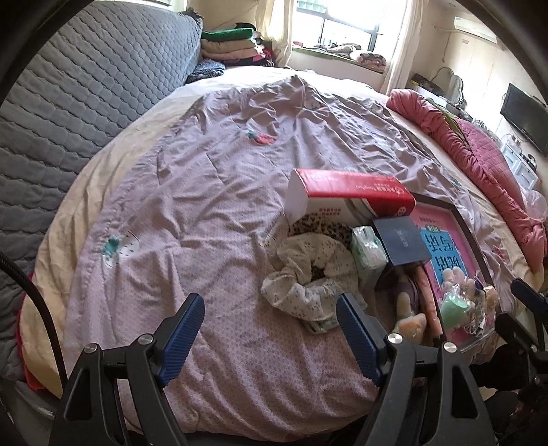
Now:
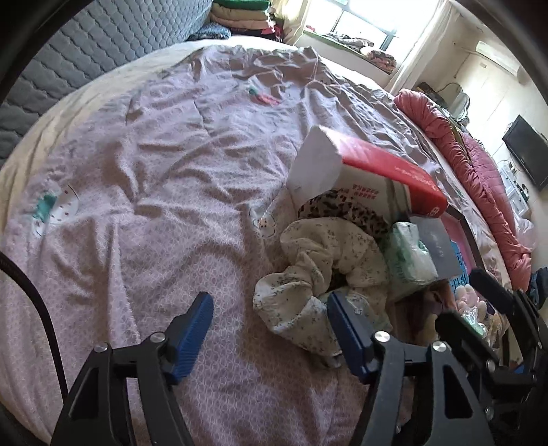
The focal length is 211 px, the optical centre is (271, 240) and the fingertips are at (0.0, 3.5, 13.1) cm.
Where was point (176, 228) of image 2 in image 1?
[211, 253]
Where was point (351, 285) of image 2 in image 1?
[326, 276]
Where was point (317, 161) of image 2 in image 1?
[296, 196]
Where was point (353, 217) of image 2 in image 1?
[322, 230]
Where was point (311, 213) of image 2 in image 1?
[295, 232]
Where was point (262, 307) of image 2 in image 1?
[266, 292]
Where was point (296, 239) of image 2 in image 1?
[285, 250]
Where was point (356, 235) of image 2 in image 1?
[325, 242]
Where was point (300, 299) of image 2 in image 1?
[289, 285]
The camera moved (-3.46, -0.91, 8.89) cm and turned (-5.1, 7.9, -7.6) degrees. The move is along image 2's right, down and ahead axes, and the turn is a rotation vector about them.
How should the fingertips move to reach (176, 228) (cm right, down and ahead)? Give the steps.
In image 1: (211, 253)
Lens distortion: small
With the camera's turn undone = (211, 253) rotated by (5.1, -7.9, 7.6) degrees = (178, 224)
Parallax in y = 224 - 228 = -4 px, too small to triangulate
Estimated depth ≈ 14.4 cm
Right of the camera ≈ -7.0 cm
Down from the camera ≈ -0.8 cm
From the fingertips = (right, down, depth) - fingertips = (-7.0, -0.8, 14.4) - (0.0, 3.5, 13.1) = (-7.0, -4.3, 1.3) cm
Would closing now pinch that exact spot? no
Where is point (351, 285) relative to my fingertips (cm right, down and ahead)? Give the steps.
In image 1: (326, 276)
Lens distortion: small
With the camera's turn undone = (326, 276) rotated by (5.1, -7.9, 7.6) degrees = (292, 261)
Parallax in x = 292 - 351 = -59 px
Pixels from centre = 292 - 271 = 21 px
Depth = (focal length * move right - pixels from centre * move ahead) / parallax = (211 * (-3.46) - 21 * 8.89) / (-59) = (-730.06 - 186.69) / (-59) = -916.75 / (-59) = 15.5 cm
Right of the camera ≈ 6.2 cm
Down from the camera ≈ 3.6 cm
From the fingertips = (right, down, depth) - fingertips = (6.2, 3.6, 15.5) - (0.0, 3.5, 13.1) = (6.2, 0.1, 2.4) cm
Would closing now pinch that exact spot? no
